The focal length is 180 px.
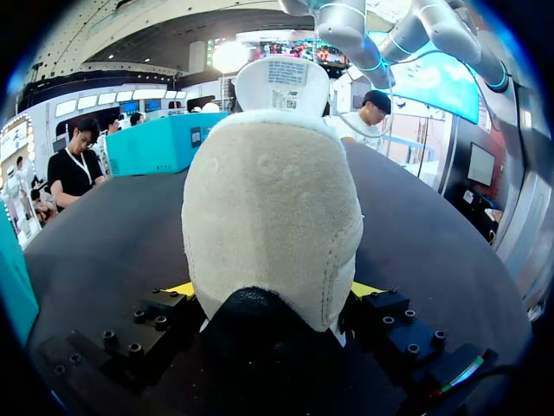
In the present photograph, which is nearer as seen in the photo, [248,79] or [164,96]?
[248,79]

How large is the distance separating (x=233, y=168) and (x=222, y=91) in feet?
21.759

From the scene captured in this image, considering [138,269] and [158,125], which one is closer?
[138,269]

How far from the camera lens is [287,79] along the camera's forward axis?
0.399ft

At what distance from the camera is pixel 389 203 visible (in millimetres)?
267

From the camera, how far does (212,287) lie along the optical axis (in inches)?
2.43

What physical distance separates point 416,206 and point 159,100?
7.494 metres

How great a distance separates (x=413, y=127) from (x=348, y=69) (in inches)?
136.67

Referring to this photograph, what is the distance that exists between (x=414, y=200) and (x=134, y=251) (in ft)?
1.469

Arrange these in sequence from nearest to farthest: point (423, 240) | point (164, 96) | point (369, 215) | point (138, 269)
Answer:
point (138, 269), point (423, 240), point (369, 215), point (164, 96)

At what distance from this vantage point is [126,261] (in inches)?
5.66

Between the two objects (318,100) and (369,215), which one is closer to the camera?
(318,100)

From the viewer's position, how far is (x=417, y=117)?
2.464 metres

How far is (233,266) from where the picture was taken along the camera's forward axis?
58 millimetres

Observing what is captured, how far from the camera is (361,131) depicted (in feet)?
3.921

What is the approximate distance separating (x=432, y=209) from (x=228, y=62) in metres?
5.055

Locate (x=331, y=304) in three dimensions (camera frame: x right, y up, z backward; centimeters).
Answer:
(2.1, -3.5, -6.1)

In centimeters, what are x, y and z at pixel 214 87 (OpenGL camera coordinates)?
(-210.5, 430.7, -499.4)

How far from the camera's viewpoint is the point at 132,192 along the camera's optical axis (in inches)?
11.62

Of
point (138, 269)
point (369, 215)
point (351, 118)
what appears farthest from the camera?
point (351, 118)

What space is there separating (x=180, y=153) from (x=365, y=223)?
412mm

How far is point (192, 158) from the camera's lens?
1.441ft

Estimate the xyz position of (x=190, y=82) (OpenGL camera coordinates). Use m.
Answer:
(-3.068, 4.650, -4.849)
